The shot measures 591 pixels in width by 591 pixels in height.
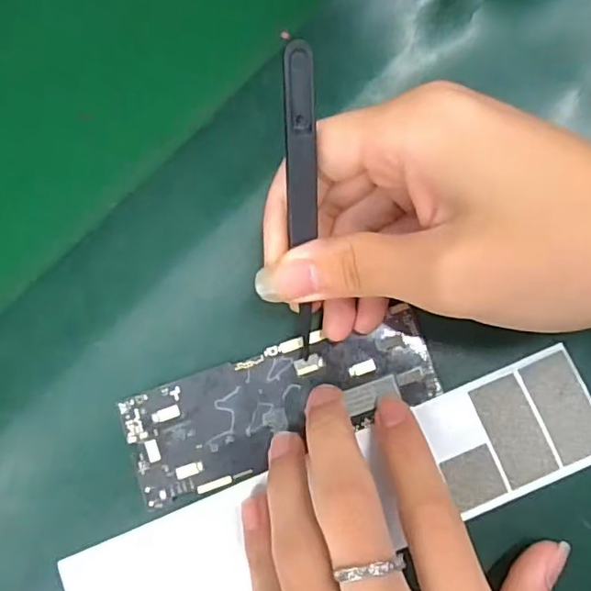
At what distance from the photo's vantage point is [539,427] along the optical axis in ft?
0.722

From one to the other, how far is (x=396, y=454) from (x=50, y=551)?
14.5 cm

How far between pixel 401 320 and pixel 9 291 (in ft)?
0.544

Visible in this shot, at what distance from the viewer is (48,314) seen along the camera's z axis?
0.783ft

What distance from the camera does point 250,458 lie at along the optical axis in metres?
0.224

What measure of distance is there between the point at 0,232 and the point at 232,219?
107 mm

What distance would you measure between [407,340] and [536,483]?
73mm

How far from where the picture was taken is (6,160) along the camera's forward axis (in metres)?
0.259

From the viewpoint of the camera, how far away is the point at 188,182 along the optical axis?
240 mm

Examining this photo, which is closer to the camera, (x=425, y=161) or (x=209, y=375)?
(x=425, y=161)

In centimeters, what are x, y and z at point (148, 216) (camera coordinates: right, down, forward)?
(-6.2, -3.4, 24.0)

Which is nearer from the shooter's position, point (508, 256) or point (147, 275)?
point (508, 256)

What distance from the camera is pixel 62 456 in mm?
230

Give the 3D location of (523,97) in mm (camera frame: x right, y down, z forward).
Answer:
(95, -82, 236)

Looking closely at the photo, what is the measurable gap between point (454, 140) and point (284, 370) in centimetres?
11.2

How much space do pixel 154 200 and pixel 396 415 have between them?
133mm

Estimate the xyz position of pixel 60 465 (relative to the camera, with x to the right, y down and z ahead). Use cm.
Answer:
(-9.6, 6.9, 23.0)

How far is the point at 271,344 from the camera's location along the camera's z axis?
231 millimetres

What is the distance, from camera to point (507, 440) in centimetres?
22.0

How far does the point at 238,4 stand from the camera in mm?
263
